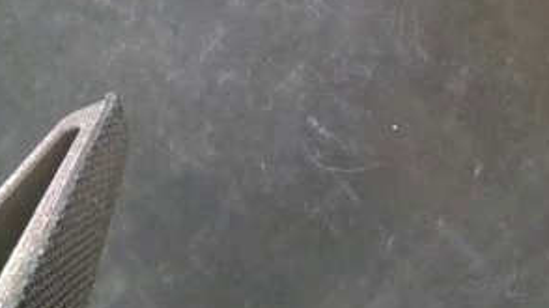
- Which is farther away in this picture, the point at [337, 131] or the point at [0, 142]? Format: JSON
- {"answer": "point at [0, 142]"}
- Which is farther away in this picture, the point at [105, 273] or the point at [499, 109]? Format: JSON
- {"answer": "point at [105, 273]"}
- For this image, is the point at [357, 292] less than 20cm away from the camera? Format: JSON
- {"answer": false}
- Work out how far the point at [0, 142] is from the point at [337, 131]. Report lengths in centimeters. A rough figure will do. Format: JSON
- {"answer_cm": 18}
- What's the camera depth reading for the point at [346, 43] (centimeters)? A rough figure will do. Format: JSON
- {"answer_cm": 28}
- For this image, determine the depth of the point at [391, 206]. Report lengths in centimeters. A rough figure will do. Format: JSON
- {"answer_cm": 27}
